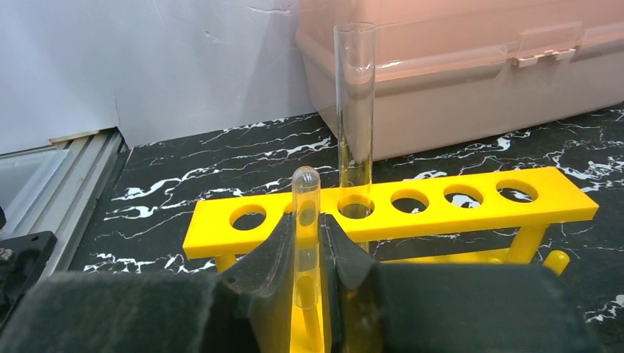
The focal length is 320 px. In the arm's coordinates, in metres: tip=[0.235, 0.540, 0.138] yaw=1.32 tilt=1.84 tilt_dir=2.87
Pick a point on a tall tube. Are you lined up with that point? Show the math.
Tall tube: pixel (355, 110)
Spot straight below the gripper: (295, 217)
Gap right in the picture ≈ 0.031 m
Gap up in the picture ≈ 0.031 m
Picture right, in the arm's axes = (cos(yaw), sin(yaw)) = (cos(1.32), sin(1.32)) = (0.248, 0.969)
Picture up, in the arm's axes = (-sin(yaw), cos(yaw)) = (-0.969, 0.248)
Move = gap right × picture right + gap up × picture up = 0.031 × (0.248, 0.969) + 0.031 × (-0.969, 0.248) = (-0.022, 0.038) m
New position = tip + move = (0.235, 0.540) + (-0.022, 0.038) = (0.213, 0.578) m
Length of the move = √((-0.022)² + 0.038²) = 0.044 m
Lined up (within 0.02 m)? 0.044 ≥ 0.02, so no
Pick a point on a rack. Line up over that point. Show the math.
Rack: pixel (441, 213)
Spot straight below the gripper: (295, 217)
Gap right in the picture ≈ 0.078 m
Gap up in the picture ≈ 0.020 m
Picture right, in the arm's axes = (cos(yaw), sin(yaw)) = (cos(1.32), sin(1.32)) = (0.248, 0.969)
Picture up, in the arm's axes = (-sin(yaw), cos(yaw)) = (-0.969, 0.248)
Move = gap right × picture right + gap up × picture up = 0.078 × (0.248, 0.969) + 0.020 × (-0.969, 0.248) = (0.000, 0.081) m
New position = tip + move = (0.235, 0.540) + (0.000, 0.081) = (0.235, 0.621) m
Length of the move = √(0.000² + 0.081²) = 0.081 m
Lined up already (within 0.02 m)? 0.081 ≥ 0.02, so no
